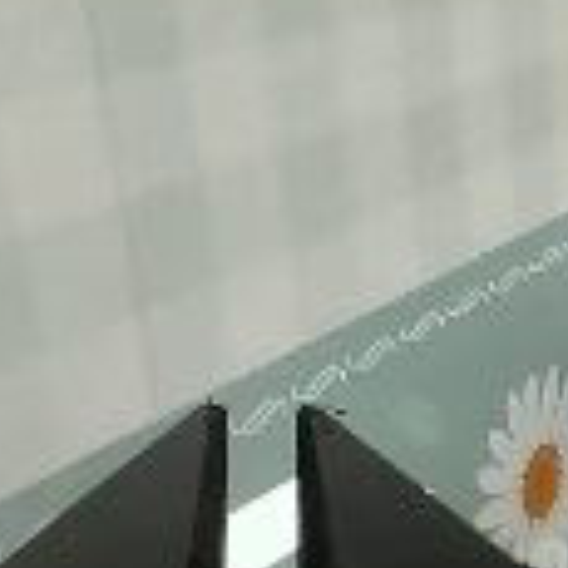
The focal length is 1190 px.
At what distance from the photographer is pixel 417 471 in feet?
1.696

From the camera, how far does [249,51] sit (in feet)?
1.385

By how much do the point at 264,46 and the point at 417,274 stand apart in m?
0.129

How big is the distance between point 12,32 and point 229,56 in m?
0.089

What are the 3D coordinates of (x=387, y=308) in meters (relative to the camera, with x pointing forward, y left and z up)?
(0.492, -0.043, -0.010)

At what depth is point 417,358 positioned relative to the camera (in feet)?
1.673

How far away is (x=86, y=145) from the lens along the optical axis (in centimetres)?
37.4

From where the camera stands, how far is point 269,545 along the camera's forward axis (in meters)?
0.452

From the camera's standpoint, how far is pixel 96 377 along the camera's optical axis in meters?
0.385

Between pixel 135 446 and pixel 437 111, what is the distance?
20.2cm

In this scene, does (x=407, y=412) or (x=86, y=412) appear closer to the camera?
(x=86, y=412)

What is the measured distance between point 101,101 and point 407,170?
0.161 metres

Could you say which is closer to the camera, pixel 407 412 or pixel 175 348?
pixel 175 348

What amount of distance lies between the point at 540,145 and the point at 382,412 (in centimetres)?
16.2

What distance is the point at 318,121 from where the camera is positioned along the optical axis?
0.451 meters

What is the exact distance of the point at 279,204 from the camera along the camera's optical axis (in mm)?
440

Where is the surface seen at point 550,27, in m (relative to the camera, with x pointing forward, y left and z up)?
(0.566, -0.127, 0.123)

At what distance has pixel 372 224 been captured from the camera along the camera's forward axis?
480 millimetres

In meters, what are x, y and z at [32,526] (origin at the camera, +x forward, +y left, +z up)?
(0.372, 0.079, -0.076)

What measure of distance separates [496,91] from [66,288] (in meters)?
0.248
